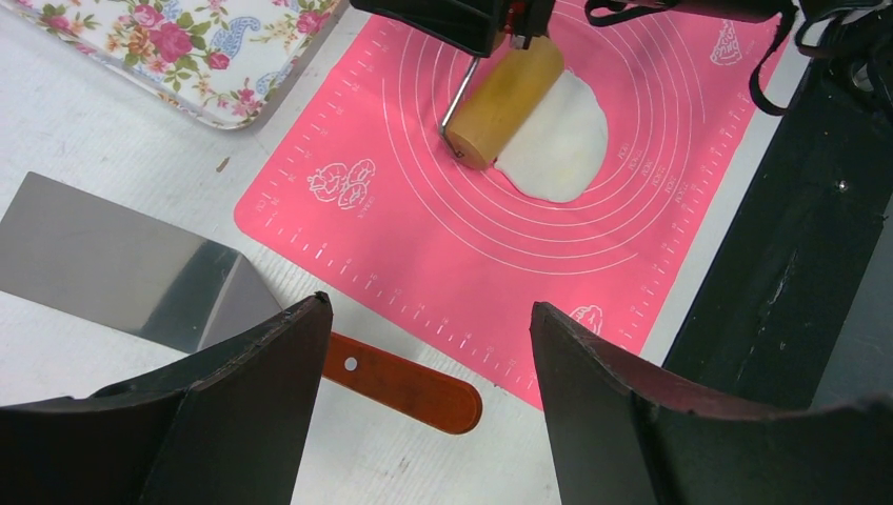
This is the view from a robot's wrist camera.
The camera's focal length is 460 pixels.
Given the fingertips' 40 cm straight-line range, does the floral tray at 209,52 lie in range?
yep
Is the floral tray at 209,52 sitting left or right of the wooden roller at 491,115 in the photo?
left
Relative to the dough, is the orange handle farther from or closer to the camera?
closer
